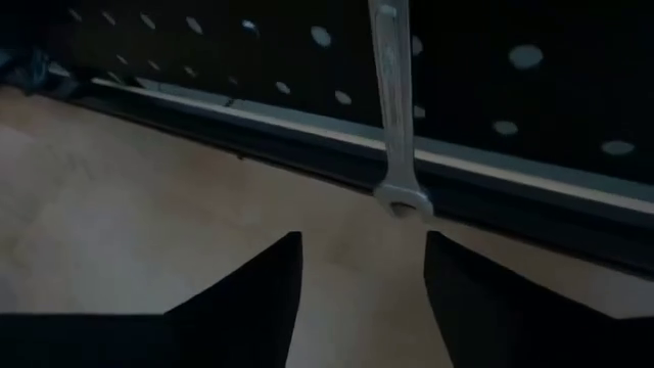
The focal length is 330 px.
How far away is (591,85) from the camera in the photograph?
0.284 feet

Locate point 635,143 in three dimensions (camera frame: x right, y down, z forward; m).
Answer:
(0.090, -0.012, 0.097)

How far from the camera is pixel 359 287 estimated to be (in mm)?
165

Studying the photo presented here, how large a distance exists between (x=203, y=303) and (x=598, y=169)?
0.420ft

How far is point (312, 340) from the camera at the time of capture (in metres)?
0.161

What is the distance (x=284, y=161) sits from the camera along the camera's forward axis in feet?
0.641

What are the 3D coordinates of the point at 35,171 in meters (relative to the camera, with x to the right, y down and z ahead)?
(-0.260, -0.012, 0.289)

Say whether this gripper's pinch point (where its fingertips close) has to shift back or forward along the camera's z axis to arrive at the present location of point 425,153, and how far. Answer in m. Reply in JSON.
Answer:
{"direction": "forward", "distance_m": 0.041}

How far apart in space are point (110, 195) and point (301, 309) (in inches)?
7.01

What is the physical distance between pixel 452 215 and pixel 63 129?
342mm

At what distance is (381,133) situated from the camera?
154 millimetres

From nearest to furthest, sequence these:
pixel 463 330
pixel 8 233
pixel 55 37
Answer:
pixel 463 330 → pixel 55 37 → pixel 8 233

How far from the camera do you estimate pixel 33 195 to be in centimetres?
27.6

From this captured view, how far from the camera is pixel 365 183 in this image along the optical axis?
0.562 feet

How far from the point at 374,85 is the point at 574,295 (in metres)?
0.120

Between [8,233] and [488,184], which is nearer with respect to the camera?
[488,184]

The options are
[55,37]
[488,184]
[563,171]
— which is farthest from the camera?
[55,37]

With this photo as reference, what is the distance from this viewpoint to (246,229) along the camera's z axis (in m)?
0.199

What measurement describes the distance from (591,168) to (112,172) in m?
0.297

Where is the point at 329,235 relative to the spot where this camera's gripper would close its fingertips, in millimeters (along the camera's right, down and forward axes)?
(-10, 9, 72)

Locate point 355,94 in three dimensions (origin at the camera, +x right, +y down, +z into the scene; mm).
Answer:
(11, -37, 137)

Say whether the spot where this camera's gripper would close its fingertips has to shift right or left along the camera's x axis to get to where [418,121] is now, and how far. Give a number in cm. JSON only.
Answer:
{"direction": "right", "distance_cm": 2.5}

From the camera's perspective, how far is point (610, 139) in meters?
0.099

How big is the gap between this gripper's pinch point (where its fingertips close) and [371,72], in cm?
6.1

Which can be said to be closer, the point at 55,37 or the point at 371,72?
the point at 371,72

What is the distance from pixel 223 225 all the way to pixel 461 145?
14.4 centimetres
